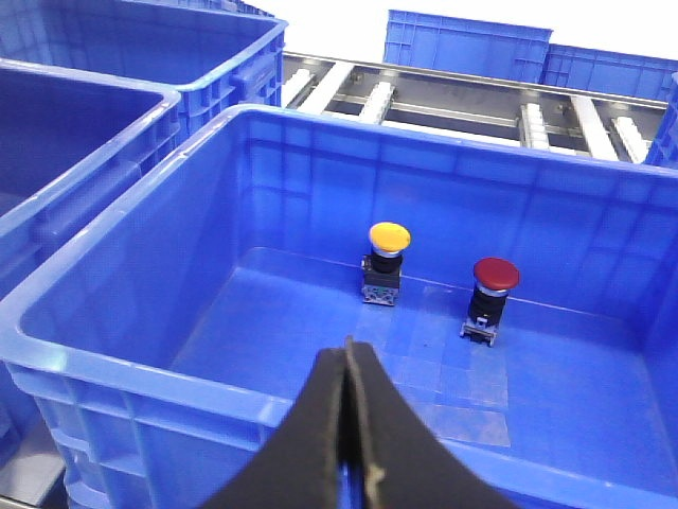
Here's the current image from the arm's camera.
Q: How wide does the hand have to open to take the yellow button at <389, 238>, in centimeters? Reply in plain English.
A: The yellow button at <389, 238> has a width of 3.6cm.
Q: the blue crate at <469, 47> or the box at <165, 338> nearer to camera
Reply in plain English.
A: Weighing the blue crate at <469, 47> against the box at <165, 338> for camera distance, the nearer is the box.
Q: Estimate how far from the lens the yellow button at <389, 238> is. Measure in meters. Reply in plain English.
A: Along the camera's viewing axis, the yellow button at <389, 238> is 0.453m out.
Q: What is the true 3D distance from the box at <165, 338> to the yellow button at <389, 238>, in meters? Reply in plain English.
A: As the crow flies, the box at <165, 338> to the yellow button at <389, 238> is 0.200m.
